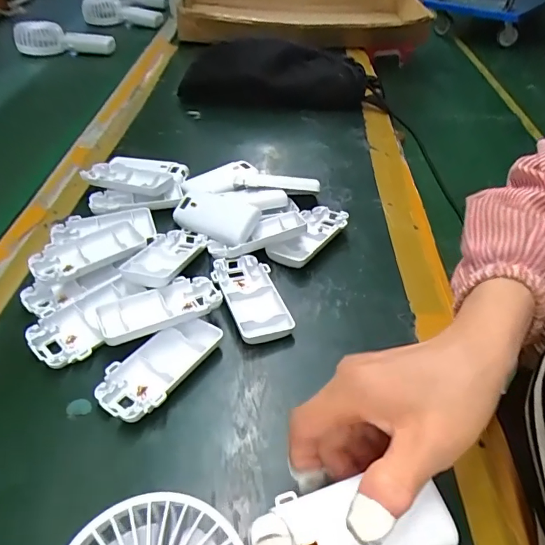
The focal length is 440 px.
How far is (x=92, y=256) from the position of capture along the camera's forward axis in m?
0.405

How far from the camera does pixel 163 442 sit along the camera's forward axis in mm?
294

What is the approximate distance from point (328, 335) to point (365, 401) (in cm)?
16.0

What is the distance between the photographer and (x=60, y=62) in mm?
930

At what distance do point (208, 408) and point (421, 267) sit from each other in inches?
9.55

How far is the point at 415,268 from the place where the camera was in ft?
1.396

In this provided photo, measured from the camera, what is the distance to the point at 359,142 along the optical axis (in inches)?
24.41

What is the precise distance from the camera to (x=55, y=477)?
0.273 meters

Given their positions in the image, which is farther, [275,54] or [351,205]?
[275,54]

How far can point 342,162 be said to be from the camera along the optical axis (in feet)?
1.886

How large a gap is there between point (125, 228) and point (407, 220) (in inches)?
11.39

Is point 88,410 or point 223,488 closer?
point 223,488

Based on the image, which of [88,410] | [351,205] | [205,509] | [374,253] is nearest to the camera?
[205,509]

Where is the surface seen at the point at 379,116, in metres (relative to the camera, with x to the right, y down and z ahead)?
(0.164, -0.238, 0.677)

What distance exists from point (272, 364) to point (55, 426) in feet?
0.511

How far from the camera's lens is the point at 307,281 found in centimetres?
40.8

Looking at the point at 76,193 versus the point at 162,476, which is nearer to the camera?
the point at 162,476

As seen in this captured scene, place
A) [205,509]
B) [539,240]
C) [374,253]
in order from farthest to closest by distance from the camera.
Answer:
[374,253]
[539,240]
[205,509]

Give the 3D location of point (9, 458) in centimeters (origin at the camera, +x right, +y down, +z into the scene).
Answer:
(-16.8, 11.8, 28.3)

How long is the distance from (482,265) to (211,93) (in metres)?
0.567

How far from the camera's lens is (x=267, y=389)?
323 mm

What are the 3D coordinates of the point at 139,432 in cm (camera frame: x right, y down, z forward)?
(-9.0, 10.8, 29.9)

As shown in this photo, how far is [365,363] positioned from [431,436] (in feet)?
0.150
